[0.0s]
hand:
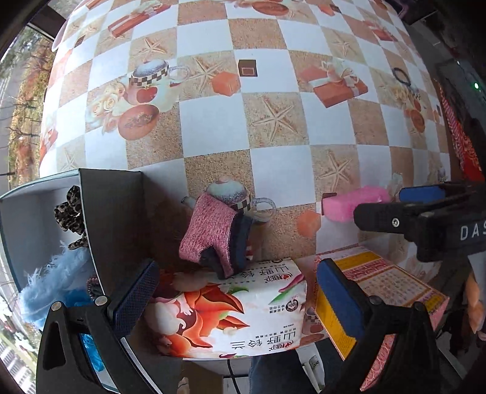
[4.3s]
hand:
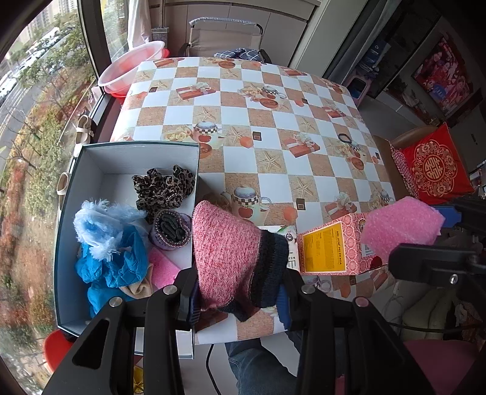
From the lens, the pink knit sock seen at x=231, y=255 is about 0.084m away.
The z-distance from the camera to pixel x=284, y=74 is 0.491m.
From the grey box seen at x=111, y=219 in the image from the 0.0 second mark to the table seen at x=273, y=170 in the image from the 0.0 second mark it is 0.152m.
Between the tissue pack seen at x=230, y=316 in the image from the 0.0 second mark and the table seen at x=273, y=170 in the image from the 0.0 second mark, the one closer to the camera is the tissue pack.
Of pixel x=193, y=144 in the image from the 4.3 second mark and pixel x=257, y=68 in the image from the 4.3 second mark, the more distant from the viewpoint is pixel x=257, y=68 in the image from the 4.3 second mark.
